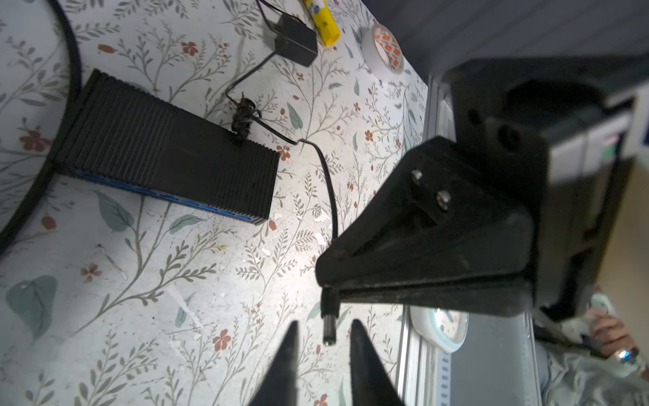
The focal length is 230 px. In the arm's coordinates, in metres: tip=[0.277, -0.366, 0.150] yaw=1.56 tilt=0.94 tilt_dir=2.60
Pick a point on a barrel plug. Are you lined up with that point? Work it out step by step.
Barrel plug: at (329, 326)
Going straight down, the gripper lands at: (322, 335)
Gap right in the picture ≈ 0.000 m
Gap up in the picture ≈ 0.003 m
Picture right, in the arm's axes = (cos(yaw), sin(yaw)) = (cos(1.56), sin(1.56)) = (0.011, 1.000)
Picture up, in the arm's axes = (-sin(yaw), cos(yaw)) = (-1.000, 0.011)
Move = gap right * picture right + gap up * picture up = 0.000 * (0.011, 1.000) + 0.003 * (-1.000, 0.011) = (-0.003, 0.000) m
New position = tip + move = (0.277, -0.366) + (-0.003, 0.000) = (0.274, -0.366) m
Length of the move = sqrt((-0.003)^2 + 0.000^2) = 0.003 m
Lined up (within 0.02 m)? 0.003 < 0.02, so yes
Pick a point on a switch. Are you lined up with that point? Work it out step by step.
Switch: at (168, 155)
Going straight down, the gripper lands at: (322, 335)
Gap right in the picture ≈ -0.067 m
Gap up in the picture ≈ 0.104 m
Picture right, in the arm's axes = (cos(yaw), sin(yaw)) = (cos(1.56), sin(1.56)) = (0.011, 1.000)
Picture up, in the arm's axes = (-sin(yaw), cos(yaw)) = (-1.000, 0.011)
Move = gap right * picture right + gap up * picture up = -0.067 * (0.011, 1.000) + 0.104 * (-1.000, 0.011) = (-0.105, -0.066) m
New position = tip + move = (0.277, -0.366) + (-0.105, -0.066) = (0.172, -0.432) m
Length of the move = sqrt((-0.105)^2 + (-0.066)^2) = 0.124 m
Lined up (within 0.02 m)? 0.124 >= 0.02, so no
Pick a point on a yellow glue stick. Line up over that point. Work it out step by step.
Yellow glue stick: at (323, 24)
Going straight down, the gripper lands at: (322, 335)
Gap right in the picture ≈ 0.079 m
Gap up in the picture ≈ 0.345 m
Picture right, in the arm's axes = (cos(yaw), sin(yaw)) = (cos(1.56), sin(1.56)) = (0.011, 1.000)
Picture up, in the arm's axes = (-sin(yaw), cos(yaw)) = (-1.000, 0.011)
Move = gap right * picture right + gap up * picture up = 0.079 * (0.011, 1.000) + 0.345 * (-1.000, 0.011) = (-0.344, 0.083) m
New position = tip + move = (0.277, -0.366) + (-0.344, 0.083) = (-0.067, -0.283) m
Length of the move = sqrt((-0.344)^2 + 0.083^2) = 0.354 m
Lined up already (within 0.02 m)? 0.354 >= 0.02, so no
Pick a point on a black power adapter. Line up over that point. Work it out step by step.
Black power adapter: at (295, 46)
Going straight down, the gripper lands at: (322, 335)
Gap right in the picture ≈ 0.034 m (measured parallel to the ground, though from here the point appears left of the landing spot)
Gap up in the picture ≈ 0.271 m
Picture right, in the arm's axes = (cos(yaw), sin(yaw)) = (cos(1.56), sin(1.56)) = (0.011, 1.000)
Picture up, in the arm's axes = (-sin(yaw), cos(yaw)) = (-1.000, 0.011)
Move = gap right * picture right + gap up * picture up = 0.034 * (0.011, 1.000) + 0.271 * (-1.000, 0.011) = (-0.271, 0.037) m
New position = tip + move = (0.277, -0.366) + (-0.271, 0.037) = (0.006, -0.329) m
Length of the move = sqrt((-0.271)^2 + 0.037^2) = 0.274 m
Lined up already (within 0.02 m)? 0.274 >= 0.02, so no
